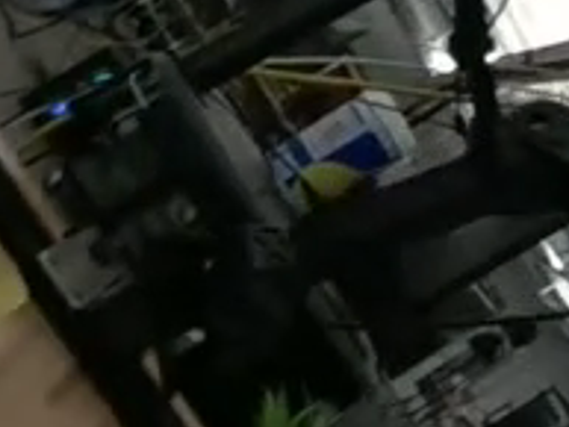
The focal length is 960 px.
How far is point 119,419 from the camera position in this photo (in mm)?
663

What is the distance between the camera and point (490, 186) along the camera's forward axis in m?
0.691

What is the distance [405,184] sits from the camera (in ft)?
2.374

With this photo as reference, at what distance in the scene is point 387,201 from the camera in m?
0.721
